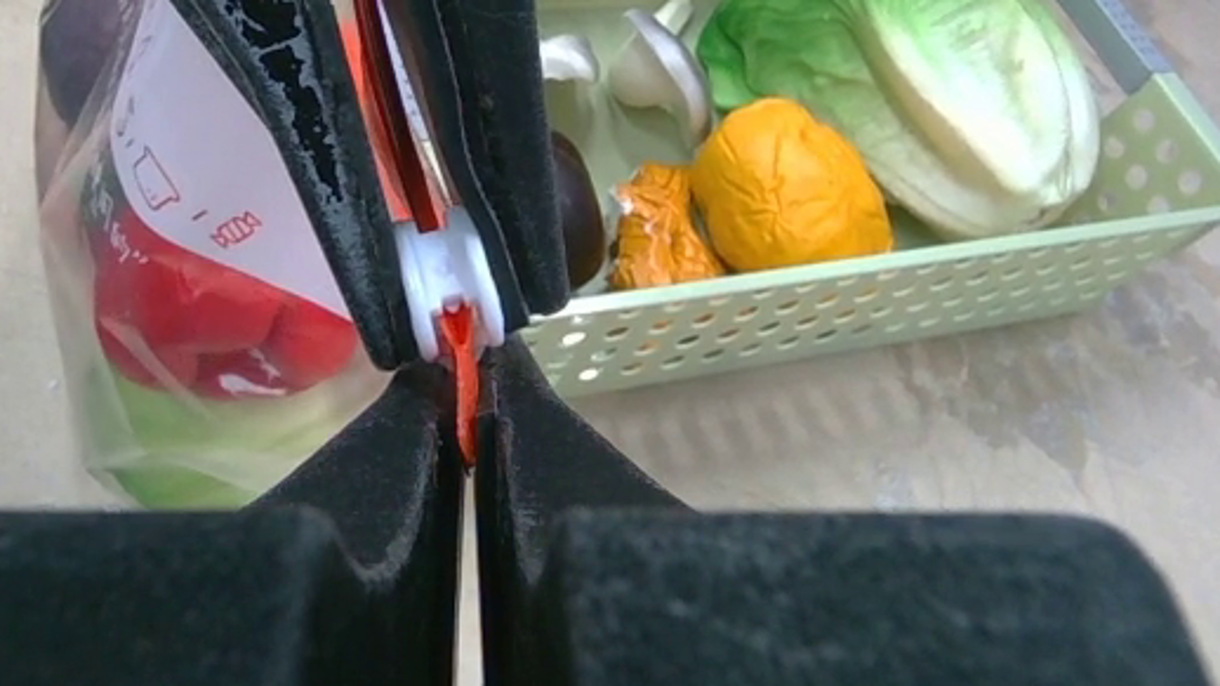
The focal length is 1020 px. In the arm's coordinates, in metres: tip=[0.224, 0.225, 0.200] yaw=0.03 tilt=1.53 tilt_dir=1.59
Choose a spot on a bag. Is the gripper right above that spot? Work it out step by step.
Bag: pixel (170, 154)
Where the gripper would land: (390, 652)
Offset right in the image ≈ -0.050 m
Offset up in the image ≈ 0.037 m
Image right, in the arm's axes = (cos(yaw), sin(yaw)) = (cos(0.03), sin(0.03)) = (1.000, 0.030)
Image up, in the arm's axes = (-sin(yaw), cos(yaw)) = (-0.030, 1.000)
Move = offset right × image right + offset up × image up = -0.050 × (1.000, 0.030) + 0.037 × (-0.030, 1.000) = (-0.051, 0.035) m
New position = tip + move = (0.224, 0.225) + (-0.051, 0.035) = (0.173, 0.260) m
Distance to move = √((-0.051)² + 0.035²) = 0.062 m
Lined up (within 0.02 m)? 0.062 ≥ 0.02, so no
